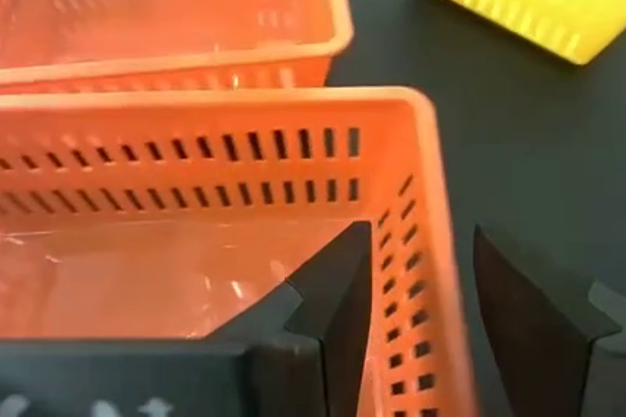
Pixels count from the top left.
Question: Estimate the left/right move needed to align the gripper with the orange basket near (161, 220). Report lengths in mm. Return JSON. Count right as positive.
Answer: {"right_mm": -85}

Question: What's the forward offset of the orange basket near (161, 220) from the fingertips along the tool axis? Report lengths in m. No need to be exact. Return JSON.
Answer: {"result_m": 0.05}

